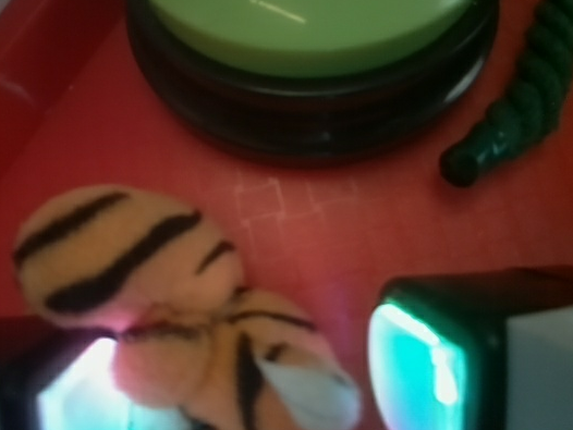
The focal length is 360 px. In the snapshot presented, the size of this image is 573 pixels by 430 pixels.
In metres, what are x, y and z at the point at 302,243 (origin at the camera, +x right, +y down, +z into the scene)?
(0.004, 0.007, 0.085)

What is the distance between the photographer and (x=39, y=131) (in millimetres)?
89

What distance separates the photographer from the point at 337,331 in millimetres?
82

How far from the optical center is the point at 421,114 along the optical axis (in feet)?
0.257

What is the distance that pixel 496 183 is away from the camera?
86mm

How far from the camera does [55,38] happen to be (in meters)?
0.083

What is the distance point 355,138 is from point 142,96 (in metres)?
0.056

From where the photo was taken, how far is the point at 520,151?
8.0 cm

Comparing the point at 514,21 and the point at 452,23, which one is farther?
the point at 514,21

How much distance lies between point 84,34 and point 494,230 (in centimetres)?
11.5

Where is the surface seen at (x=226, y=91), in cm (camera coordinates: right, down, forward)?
(-1.2, -2.4, 6.9)

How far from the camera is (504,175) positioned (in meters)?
0.087

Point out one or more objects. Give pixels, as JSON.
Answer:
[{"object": "tiger", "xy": [181, 309]}]

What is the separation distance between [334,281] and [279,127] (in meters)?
0.037

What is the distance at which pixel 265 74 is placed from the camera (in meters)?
0.067

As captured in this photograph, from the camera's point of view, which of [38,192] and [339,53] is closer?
[339,53]

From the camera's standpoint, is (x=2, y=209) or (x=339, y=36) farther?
(x=2, y=209)

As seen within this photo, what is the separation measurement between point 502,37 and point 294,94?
0.208ft
